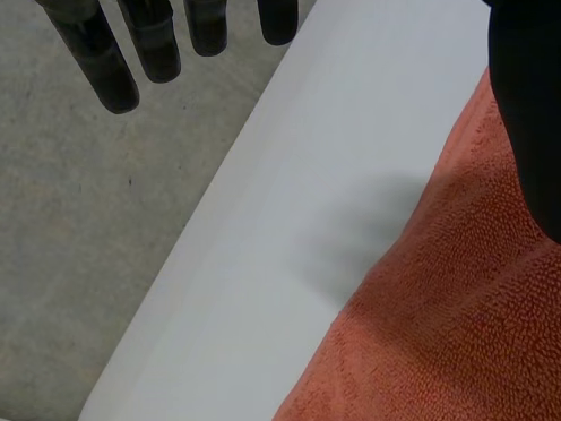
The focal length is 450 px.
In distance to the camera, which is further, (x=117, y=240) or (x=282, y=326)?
(x=117, y=240)

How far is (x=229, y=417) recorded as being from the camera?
0.304 metres

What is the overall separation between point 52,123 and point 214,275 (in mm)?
316

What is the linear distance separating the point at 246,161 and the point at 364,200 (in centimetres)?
29.6

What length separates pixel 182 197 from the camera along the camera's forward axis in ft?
2.170

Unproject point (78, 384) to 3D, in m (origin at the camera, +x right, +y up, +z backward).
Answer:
(-0.290, -0.250, -0.643)

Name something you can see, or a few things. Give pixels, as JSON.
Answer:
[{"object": "towel", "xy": [493, 360]}]

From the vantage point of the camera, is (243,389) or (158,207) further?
(158,207)

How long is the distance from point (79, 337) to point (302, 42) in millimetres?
525

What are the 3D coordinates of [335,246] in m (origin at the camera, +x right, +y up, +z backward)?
(0.037, -0.024, -0.299)

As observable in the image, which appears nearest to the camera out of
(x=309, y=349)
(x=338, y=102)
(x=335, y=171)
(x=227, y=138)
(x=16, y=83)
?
(x=309, y=349)

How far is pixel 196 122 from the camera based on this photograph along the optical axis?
652 mm

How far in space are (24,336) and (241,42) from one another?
51.4 centimetres

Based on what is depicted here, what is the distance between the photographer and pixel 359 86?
15.32 inches

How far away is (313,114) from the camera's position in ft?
1.469

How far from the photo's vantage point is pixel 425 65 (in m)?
0.315

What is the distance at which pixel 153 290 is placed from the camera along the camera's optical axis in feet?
2.096

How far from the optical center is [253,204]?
18.31 inches
